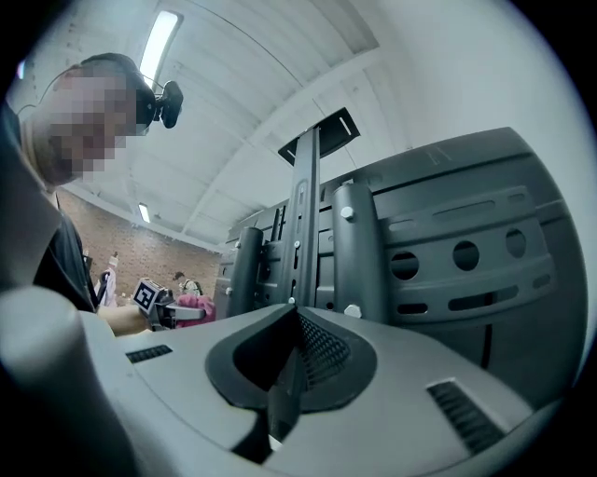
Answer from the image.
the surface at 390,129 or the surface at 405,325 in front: the surface at 405,325
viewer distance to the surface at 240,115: 108.8 cm
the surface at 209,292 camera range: 377.9 cm
